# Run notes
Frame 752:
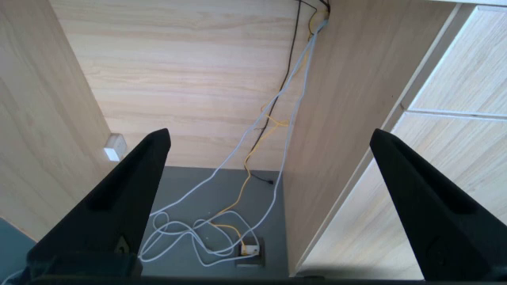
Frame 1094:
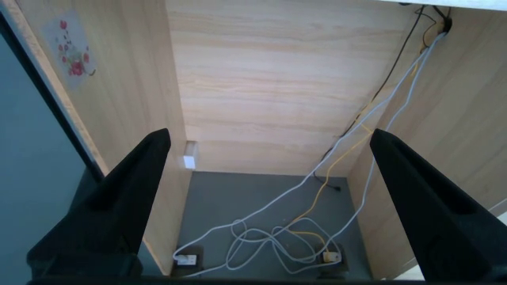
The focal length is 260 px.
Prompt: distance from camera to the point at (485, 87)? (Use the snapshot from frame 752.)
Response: 30.3 cm

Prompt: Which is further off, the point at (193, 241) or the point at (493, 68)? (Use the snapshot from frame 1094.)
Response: The point at (193, 241)

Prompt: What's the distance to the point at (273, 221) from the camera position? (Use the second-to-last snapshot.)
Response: 109.5 cm

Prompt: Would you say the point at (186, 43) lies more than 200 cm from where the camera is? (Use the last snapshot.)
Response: No

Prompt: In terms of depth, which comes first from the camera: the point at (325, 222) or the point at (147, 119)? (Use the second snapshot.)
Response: The point at (147, 119)

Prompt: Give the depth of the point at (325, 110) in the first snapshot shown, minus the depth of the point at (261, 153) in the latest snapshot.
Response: -45.3 cm

